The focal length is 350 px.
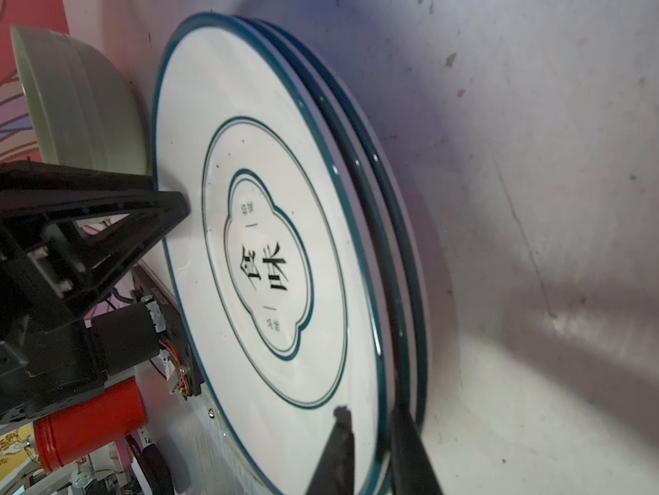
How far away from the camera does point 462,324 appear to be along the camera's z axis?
0.114 meters

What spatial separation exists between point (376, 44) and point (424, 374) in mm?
96

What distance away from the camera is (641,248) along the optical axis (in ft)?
0.228

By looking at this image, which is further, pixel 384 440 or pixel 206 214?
pixel 206 214

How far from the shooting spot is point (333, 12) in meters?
0.120

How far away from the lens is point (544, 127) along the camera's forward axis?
0.077 meters

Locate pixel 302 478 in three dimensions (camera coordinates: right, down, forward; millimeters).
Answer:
(-11, 99, 168)

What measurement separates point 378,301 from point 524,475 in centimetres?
8.1

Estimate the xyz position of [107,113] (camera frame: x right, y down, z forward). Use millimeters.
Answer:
(-173, -100, 294)

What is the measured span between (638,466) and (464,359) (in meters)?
0.051

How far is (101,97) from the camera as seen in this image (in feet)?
0.961

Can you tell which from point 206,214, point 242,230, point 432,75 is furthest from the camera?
point 206,214

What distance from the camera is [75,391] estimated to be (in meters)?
0.365

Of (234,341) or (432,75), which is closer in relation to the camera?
(432,75)

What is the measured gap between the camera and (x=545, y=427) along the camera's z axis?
0.101 metres

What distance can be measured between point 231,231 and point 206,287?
0.052 metres

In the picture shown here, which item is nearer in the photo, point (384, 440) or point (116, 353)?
point (384, 440)

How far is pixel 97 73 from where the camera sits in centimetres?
29.6

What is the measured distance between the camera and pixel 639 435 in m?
0.081

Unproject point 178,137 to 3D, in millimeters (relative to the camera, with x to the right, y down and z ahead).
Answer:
(-76, -53, 186)

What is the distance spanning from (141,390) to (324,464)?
812mm

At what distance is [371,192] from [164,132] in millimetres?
150

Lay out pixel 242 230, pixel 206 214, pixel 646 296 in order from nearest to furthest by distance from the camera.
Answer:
pixel 646 296 → pixel 242 230 → pixel 206 214
